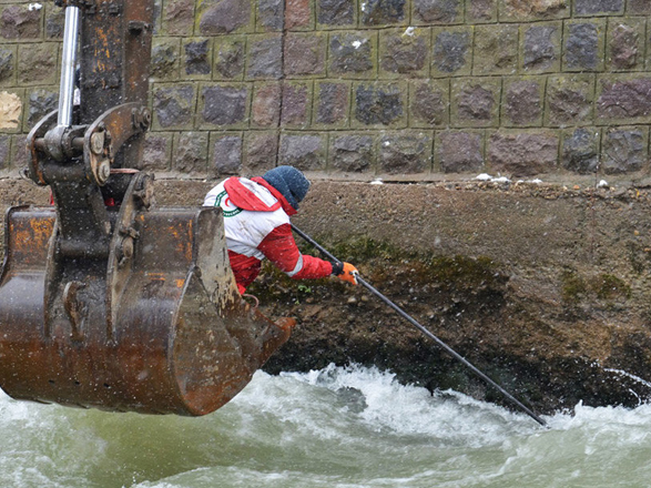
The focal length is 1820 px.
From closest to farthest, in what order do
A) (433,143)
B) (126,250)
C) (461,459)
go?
(126,250)
(461,459)
(433,143)

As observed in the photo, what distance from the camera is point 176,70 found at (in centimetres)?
1188

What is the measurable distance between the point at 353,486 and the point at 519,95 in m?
3.22

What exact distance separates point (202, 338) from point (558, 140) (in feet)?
12.7

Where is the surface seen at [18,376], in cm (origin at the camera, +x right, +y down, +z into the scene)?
(-125, 54, 744)

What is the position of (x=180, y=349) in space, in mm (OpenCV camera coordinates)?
(-569, 415, 7135)

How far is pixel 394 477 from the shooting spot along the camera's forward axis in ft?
28.9

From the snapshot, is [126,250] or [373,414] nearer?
[126,250]

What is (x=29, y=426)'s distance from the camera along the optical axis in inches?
380

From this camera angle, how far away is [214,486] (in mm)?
8286

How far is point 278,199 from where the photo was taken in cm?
947

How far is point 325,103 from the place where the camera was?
37.4 feet

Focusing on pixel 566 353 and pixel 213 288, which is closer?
pixel 213 288

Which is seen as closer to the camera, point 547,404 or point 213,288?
point 213,288

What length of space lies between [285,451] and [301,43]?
9.82 feet

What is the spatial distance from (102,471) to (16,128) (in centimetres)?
429

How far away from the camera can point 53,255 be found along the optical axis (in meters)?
7.39

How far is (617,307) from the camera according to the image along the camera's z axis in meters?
10.4

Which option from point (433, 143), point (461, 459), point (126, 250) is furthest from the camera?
point (433, 143)

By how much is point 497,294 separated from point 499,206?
0.53m

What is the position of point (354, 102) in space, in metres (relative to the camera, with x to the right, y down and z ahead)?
(0.18, -0.88, 11.30)

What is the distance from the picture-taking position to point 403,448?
10004 millimetres

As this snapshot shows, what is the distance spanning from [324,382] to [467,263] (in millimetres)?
1354
